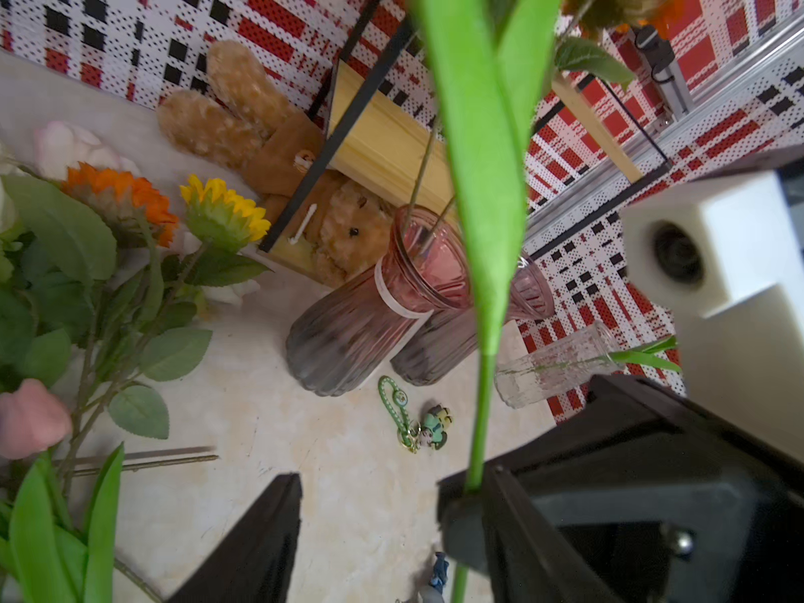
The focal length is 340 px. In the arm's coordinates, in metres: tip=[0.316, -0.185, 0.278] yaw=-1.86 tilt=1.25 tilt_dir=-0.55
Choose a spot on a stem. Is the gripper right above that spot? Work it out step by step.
Stem: at (125, 570)
Going straight down, the gripper lands at: (177, 560)
Offset right in the picture ≈ -0.032 m
Offset up in the picture ≈ -0.007 m
Picture right, in the arm's axes = (cos(yaw), sin(yaw)) = (cos(-1.86), sin(-1.86)) = (-0.285, -0.958)
Picture up, in the arm's axes = (-sin(yaw), cos(yaw)) = (0.958, -0.285)
Move = offset right × picture right + offset up × picture up = -0.032 × (-0.285, -0.958) + (-0.007) × (0.958, -0.285) = (0.002, 0.033) m
Target = tip + move = (0.316, -0.185) + (0.002, 0.033) = (0.318, -0.152) m
Length of the move = √(0.002² + 0.033²) = 0.033 m
Lined up (within 0.02 m)? 0.033 ≥ 0.02, so no
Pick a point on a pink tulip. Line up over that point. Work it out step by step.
Pink tulip: at (34, 423)
Going straight down, the gripper lands at: (177, 560)
Offset right in the picture ≈ -0.113 m
Offset up in the picture ≈ 0.058 m
Picture right, in the arm's axes = (cos(yaw), sin(yaw)) = (cos(-1.86), sin(-1.86)) = (-0.285, -0.958)
Picture up, in the arm's axes = (-sin(yaw), cos(yaw)) = (0.958, -0.285)
Move = offset right × picture right + offset up × picture up = -0.113 × (-0.285, -0.958) + 0.058 × (0.958, -0.285) = (0.088, 0.092) m
Target = tip + move = (0.316, -0.185) + (0.088, 0.092) = (0.404, -0.093) m
Length of the move = √(0.088² + 0.092²) = 0.127 m
Lined up to begin with (within 0.02 m)? 0.127 ≥ 0.02, so no
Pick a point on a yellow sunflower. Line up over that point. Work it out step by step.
Yellow sunflower: at (225, 220)
Going straight down, the gripper lands at: (177, 560)
Offset right in the picture ≈ -0.064 m, after correcting for the viewing angle (in raw pixels, the point is right of the landing spot)
Offset up in the picture ≈ 0.243 m
Picture right, in the arm's axes = (cos(yaw), sin(yaw)) = (cos(-1.86), sin(-1.86)) = (-0.285, -0.958)
Picture up, in the arm's axes = (-sin(yaw), cos(yaw)) = (0.958, -0.285)
Move = offset right × picture right + offset up × picture up = -0.064 × (-0.285, -0.958) + 0.243 × (0.958, -0.285) = (0.251, -0.008) m
Target = tip + move = (0.316, -0.185) + (0.251, -0.008) = (0.567, -0.193) m
Length of the move = √(0.251² + (-0.008)²) = 0.251 m
Lined up to begin with (within 0.02 m)? 0.251 ≥ 0.02, so no
